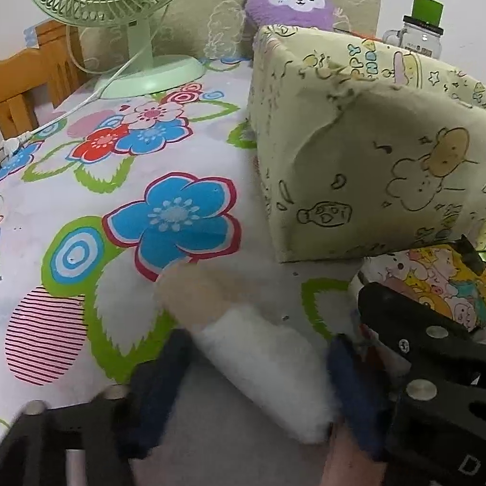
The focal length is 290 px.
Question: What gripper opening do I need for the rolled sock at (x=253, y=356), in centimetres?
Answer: 2.9 centimetres.

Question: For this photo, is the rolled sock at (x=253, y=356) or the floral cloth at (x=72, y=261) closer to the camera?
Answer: The rolled sock.

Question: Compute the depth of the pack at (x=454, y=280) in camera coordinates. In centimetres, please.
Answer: 11.1 centimetres.

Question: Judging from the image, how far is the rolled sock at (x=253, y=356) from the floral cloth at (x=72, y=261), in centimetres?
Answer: 12.2 centimetres.

